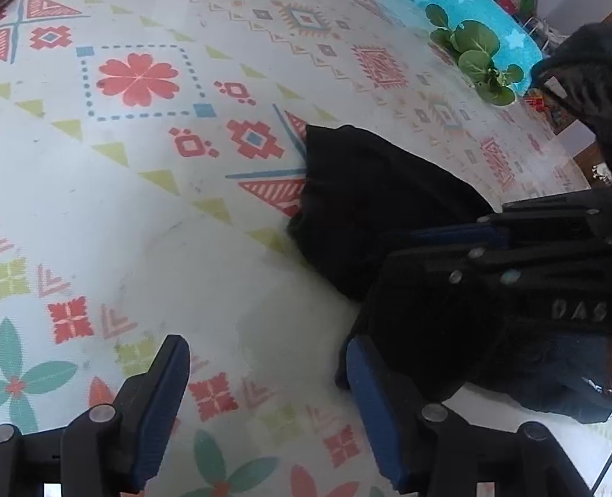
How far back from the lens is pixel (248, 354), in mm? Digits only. 156
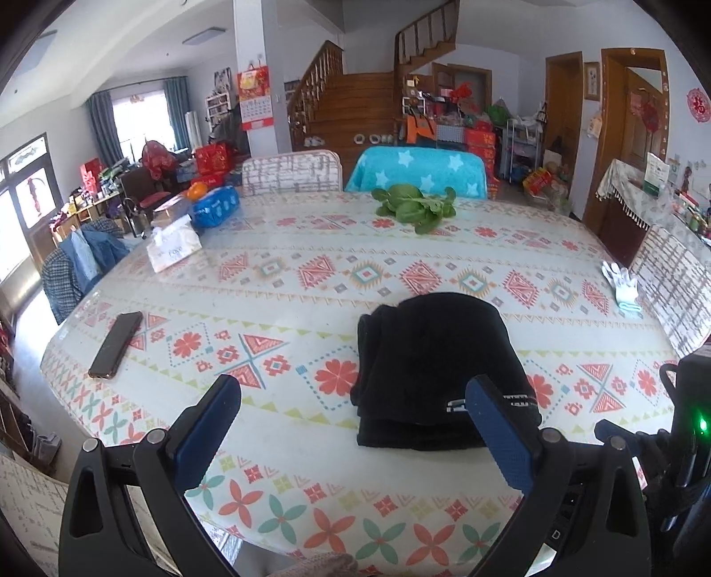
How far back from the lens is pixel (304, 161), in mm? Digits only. 908
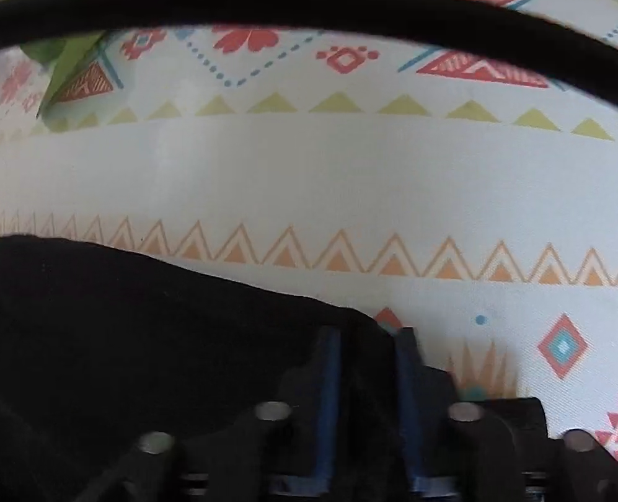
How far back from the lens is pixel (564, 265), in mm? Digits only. 133
